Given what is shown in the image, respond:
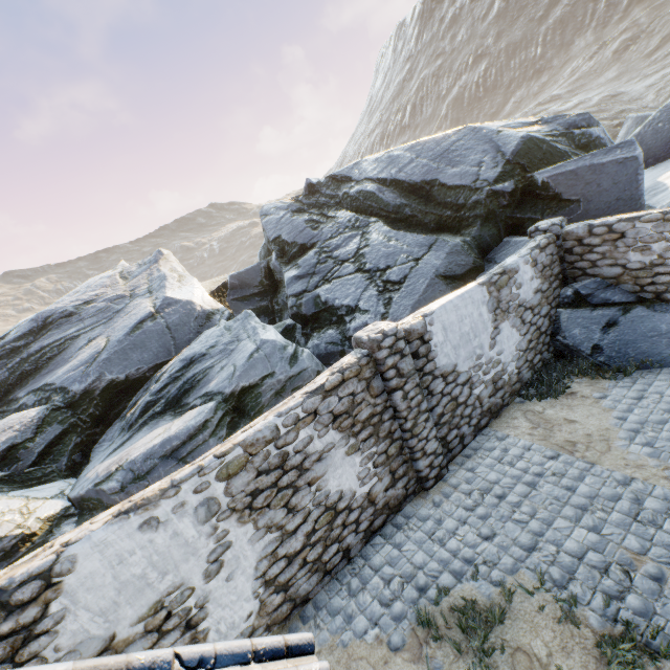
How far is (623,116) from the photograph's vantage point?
83.9ft

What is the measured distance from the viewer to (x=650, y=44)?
126ft

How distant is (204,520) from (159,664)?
10.2 feet

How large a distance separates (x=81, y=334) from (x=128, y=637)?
13.0 meters

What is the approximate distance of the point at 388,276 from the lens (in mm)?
10094

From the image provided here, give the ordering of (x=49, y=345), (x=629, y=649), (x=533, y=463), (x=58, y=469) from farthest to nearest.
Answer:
(x=49, y=345) > (x=58, y=469) > (x=533, y=463) > (x=629, y=649)

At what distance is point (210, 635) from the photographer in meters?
4.47

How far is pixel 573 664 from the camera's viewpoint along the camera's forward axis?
3590 mm

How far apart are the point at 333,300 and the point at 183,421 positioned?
5.48 meters

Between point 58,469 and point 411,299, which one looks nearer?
point 411,299

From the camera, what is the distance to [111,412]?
11500 mm

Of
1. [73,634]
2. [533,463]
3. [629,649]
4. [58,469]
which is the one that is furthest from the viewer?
[58,469]

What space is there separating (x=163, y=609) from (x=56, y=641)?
104cm

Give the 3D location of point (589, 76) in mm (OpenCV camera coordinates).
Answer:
(33148, -33557, 43562)

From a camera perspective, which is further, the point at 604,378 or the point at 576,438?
the point at 604,378

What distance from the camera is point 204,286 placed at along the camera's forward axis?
19.1 metres

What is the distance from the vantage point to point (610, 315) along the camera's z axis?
304 inches

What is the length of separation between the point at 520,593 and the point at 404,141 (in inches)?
3453

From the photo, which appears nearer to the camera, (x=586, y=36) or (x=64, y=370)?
(x=64, y=370)

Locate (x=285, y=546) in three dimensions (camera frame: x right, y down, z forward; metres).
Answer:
(-0.74, 3.14, 4.96)

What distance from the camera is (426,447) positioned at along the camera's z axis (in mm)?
6180

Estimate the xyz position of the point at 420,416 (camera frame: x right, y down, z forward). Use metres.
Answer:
(1.54, 1.46, 6.04)

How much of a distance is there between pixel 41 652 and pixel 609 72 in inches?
2467
